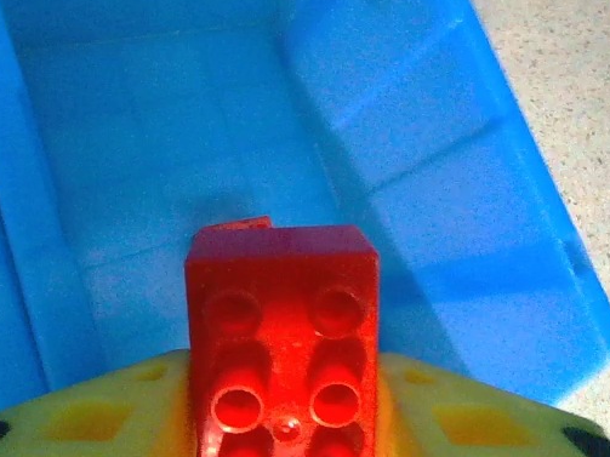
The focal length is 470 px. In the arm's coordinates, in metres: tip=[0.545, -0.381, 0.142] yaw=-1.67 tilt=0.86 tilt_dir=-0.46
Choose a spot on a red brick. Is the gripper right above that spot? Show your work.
Red brick: at (283, 363)
Where the gripper would land: (282, 377)
Gap right in the picture ≈ -0.006 m
Gap up in the picture ≈ 0.002 m
Picture right, in the arm's axes = (cos(yaw), sin(yaw)) = (cos(-1.67), sin(-1.67)) = (-0.099, -0.995)
Picture up, in the arm's axes = (-sin(yaw), cos(yaw)) = (0.995, -0.099)
Move = gap right * picture right + gap up * picture up = -0.006 * (-0.099, -0.995) + 0.002 * (0.995, -0.099) = (0.003, 0.006) m
New position = tip + move = (0.545, -0.381) + (0.003, 0.006) = (0.548, -0.375) m
Length of the move = sqrt(0.003^2 + 0.006^2) = 0.007 m
Lined up (within 0.02 m)? 0.007 < 0.02, so yes
